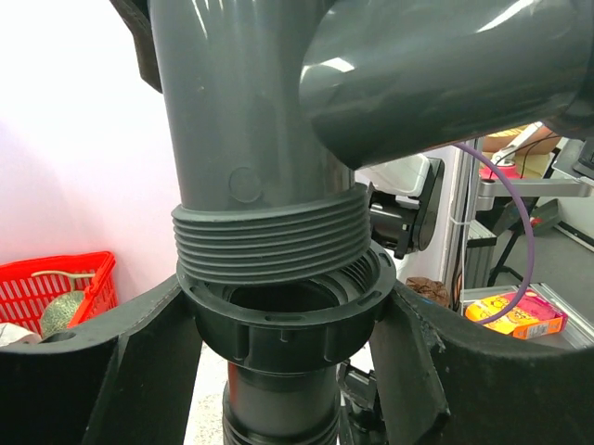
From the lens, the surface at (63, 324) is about 0.656 m away.
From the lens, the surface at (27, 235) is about 0.752 m away.
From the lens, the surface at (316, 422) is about 0.117 m away.
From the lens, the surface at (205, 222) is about 0.088 m away.
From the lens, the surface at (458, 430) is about 0.068 m away.
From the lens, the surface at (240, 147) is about 0.084 m away.
